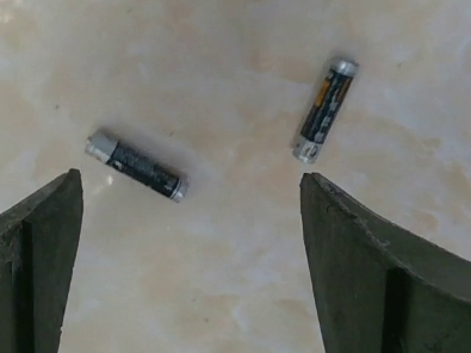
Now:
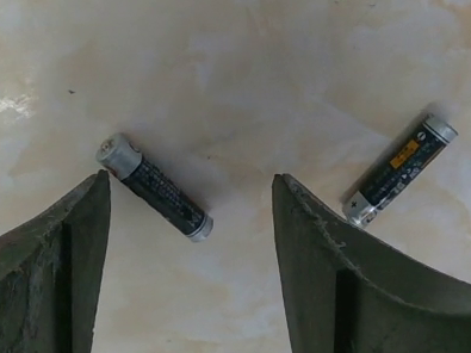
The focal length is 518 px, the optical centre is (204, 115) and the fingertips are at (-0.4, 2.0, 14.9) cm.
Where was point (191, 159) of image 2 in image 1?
[157, 138]
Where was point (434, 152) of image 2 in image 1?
[343, 85]
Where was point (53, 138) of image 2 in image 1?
[53, 144]
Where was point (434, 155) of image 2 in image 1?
[345, 88]
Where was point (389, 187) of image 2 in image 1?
[318, 123]
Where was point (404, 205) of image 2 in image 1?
[348, 139]
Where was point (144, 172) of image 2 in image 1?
[121, 153]
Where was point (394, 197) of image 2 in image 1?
[327, 130]
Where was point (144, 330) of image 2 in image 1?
[171, 292]
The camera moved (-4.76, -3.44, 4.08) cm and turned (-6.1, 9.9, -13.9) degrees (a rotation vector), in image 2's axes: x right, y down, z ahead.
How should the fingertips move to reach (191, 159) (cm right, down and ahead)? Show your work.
Match in image 1: (157, 138)
Lens distortion: small
With the camera's turn undone = (157, 138) rotated by (6.1, -9.9, 13.9) degrees = (67, 60)
Shift in x = 67 - 191 = -124 px
Pixels from centre = 67 - 204 = -137 px
Depth = (focal length * move right - pixels from centre * move ahead) / shift = (518 * (-4.76) - (-137) * 4.08) / (-124) = (-2465.68 - (-558.96)) / (-124) = -1906.72 / (-124) = 15.4 cm
Right of the camera = (x - centre x) * depth / focal length = (191 - 204) * 15.4 / 518 = -0.4 cm
Down from the camera = (y - centre y) * depth / focal length = (159 - 115) * 15.4 / 518 = 1.3 cm
Offset = (right, down, depth) - fingertips = (-0.4, 1.3, 15.4) - (-0.4, 2.0, 14.9) = (0.0, -0.7, 0.5) cm
Between the fingers? maybe
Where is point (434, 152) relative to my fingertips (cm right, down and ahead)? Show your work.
Match in image 1: (343, 85)
Lens distortion: small
With the camera's turn undone = (343, 85) rotated by (6.1, -9.9, 13.9) degrees = (262, 54)
Shift in x = 262 - 434 = -172 px
Pixels from centre = 262 - 204 = 58 px
Depth = (focal length * move right - pixels from centre * move ahead) / shift = (518 * (-4.76) - 58 * 4.08) / (-172) = (-2465.68 - 236.64) / (-172) = -2702.32 / (-172) = 15.7 cm
Right of the camera = (x - centre x) * depth / focal length = (434 - 204) * 15.7 / 518 = 7.0 cm
Down from the camera = (y - centre y) * depth / focal length = (152 - 115) * 15.7 / 518 = 1.1 cm
Offset = (right, down, depth) - fingertips = (7.0, 1.1, 15.7) - (-0.4, 2.0, 14.9) = (7.4, -0.9, 0.8) cm
Between the fingers? no
